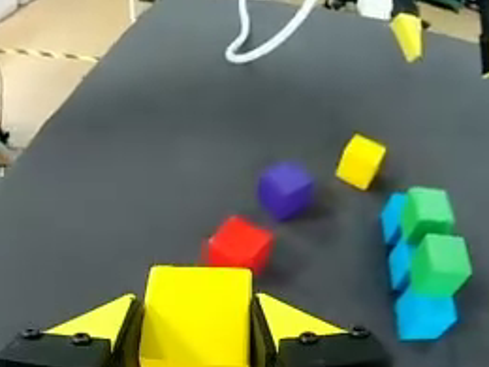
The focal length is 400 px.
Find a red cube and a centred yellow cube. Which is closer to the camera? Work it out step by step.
Red cube: at (241, 243), depth ≈ 25.2 cm
Centred yellow cube: at (362, 159), depth ≈ 32.1 cm
Depths: 25.2 < 32.1
Closer to the camera: red cube
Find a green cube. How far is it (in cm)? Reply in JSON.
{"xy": [442, 268], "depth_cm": 20.0}
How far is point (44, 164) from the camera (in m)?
0.344
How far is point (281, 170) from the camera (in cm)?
30.5
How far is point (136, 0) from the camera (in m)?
2.568
